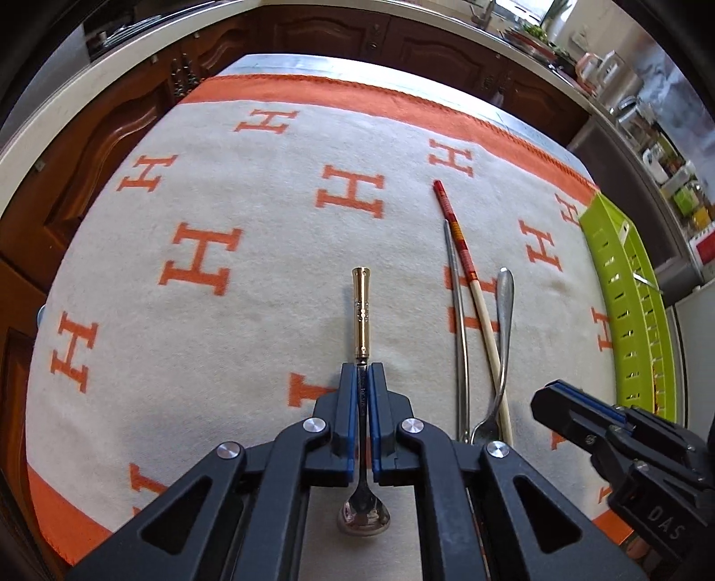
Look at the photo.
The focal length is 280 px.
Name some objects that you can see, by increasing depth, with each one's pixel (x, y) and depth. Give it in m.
1. white orange tablecloth: [202, 301], 0.133 m
2. silver metal spoon: [487, 430], 0.133 m

